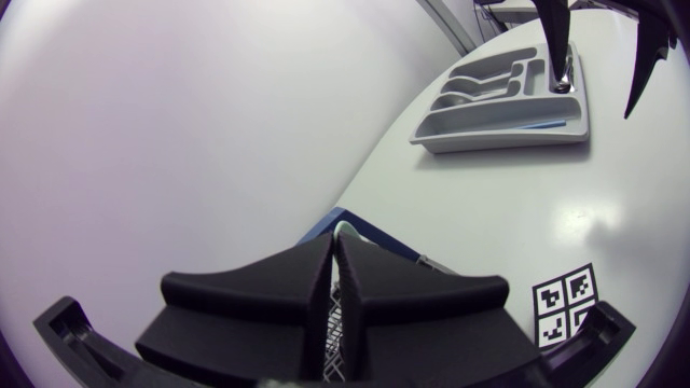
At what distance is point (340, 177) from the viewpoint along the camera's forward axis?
0.73 metres

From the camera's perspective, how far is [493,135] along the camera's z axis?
0.31m

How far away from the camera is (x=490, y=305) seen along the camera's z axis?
0.04m

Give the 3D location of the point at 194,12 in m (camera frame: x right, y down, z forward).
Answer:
(-0.427, -0.498, 0.529)

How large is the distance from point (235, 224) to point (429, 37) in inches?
42.26

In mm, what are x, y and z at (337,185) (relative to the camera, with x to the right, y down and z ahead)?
(9, 30, 730)

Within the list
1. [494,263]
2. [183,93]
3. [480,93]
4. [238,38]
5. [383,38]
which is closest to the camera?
[494,263]

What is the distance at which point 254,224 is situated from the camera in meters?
0.63

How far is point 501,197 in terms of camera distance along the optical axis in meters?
0.29

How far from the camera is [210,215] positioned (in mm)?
576

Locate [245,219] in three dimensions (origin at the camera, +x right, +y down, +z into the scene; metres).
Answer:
(-0.239, 0.116, 0.615)

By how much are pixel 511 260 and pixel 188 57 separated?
0.82 metres

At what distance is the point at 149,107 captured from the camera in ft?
1.63

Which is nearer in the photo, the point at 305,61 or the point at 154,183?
the point at 154,183

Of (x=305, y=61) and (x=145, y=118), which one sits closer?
(x=145, y=118)

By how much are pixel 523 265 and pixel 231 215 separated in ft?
2.06

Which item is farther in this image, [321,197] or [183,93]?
[321,197]

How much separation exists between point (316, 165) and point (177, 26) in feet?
2.01

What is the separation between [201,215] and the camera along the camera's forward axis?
56.5 cm

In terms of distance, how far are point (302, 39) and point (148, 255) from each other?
784mm

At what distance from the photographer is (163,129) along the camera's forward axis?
518 mm

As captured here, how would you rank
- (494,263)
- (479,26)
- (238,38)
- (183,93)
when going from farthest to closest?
1. (479,26)
2. (238,38)
3. (183,93)
4. (494,263)

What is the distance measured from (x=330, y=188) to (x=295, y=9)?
604mm
